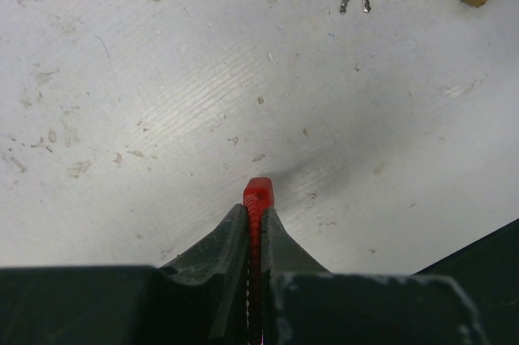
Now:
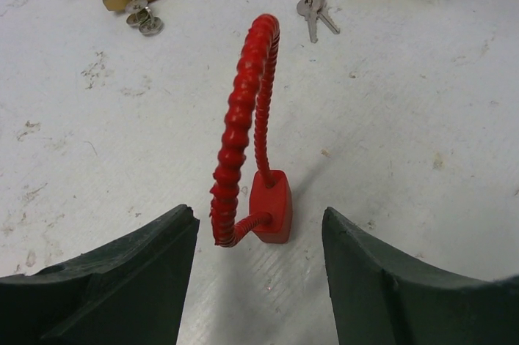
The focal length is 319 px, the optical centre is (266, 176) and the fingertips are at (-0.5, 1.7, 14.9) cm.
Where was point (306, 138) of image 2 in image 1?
[296, 114]
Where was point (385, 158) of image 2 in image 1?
[345, 153]
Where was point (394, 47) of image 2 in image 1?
[405, 52]
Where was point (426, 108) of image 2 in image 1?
[395, 123]
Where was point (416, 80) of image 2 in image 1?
[403, 95]
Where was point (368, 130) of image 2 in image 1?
[344, 125]
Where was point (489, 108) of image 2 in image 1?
[436, 141]
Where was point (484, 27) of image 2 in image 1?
[484, 65]
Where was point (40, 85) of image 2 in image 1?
out of view
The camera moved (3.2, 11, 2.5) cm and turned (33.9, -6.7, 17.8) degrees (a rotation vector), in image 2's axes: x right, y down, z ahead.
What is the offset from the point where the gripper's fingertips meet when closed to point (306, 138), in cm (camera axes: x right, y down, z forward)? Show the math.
In image 1: (296, 114)
Lens distortion: small
Corrected for the turn = (296, 114) rotated by (-33.9, 6.7, -17.8) degrees = (347, 295)
Shift in y = 295 - 138 = 157 px
Pixels from centre = 295 - 176 = 119 px
Depth = (focal length * move down - pixels from centre * move ahead) / shift = (319 * 11 - 119 * 2.5) / 157 = (3509 - 297.5) / 157 = 3211.5 / 157 = 20.5 cm
Right of the camera = (x - centre x) * depth / focal length = (306 - 266) * 20.5 / 319 = 2.6 cm
Down from the camera = (y - centre y) * depth / focal length = (138 - 176) * 20.5 / 319 = -2.4 cm
From the fingertips = (right, down, depth) - fingertips = (2.6, -2.4, 20.5) - (-0.5, 1.7, 14.9) = (3.1, -4.1, 5.6) cm
Between the fingers? no
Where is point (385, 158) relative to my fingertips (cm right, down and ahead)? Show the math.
In image 1: (345, 153)
Lens distortion: small
Corrected for the turn = (345, 153) rotated by (-33.9, 6.7, -17.8) degrees = (419, 322)
Shift in y = 322 - 158 = 164 px
Pixels from centre = 322 - 176 = 146 px
Depth = (focal length * move down - pixels from centre * move ahead) / shift = (319 * 11 - 146 * 2.5) / 164 = (3509 - 365) / 164 = 3144 / 164 = 19.2 cm
Right of the camera = (x - centre x) * depth / focal length = (385 - 266) * 19.2 / 319 = 7.2 cm
Down from the camera = (y - centre y) * depth / focal length = (158 - 176) * 19.2 / 319 = -1.1 cm
From the fingertips = (right, down, depth) - fingertips = (7.2, -1.1, 19.2) - (-0.5, 1.7, 14.9) = (7.7, -2.8, 4.3) cm
Between the fingers? no
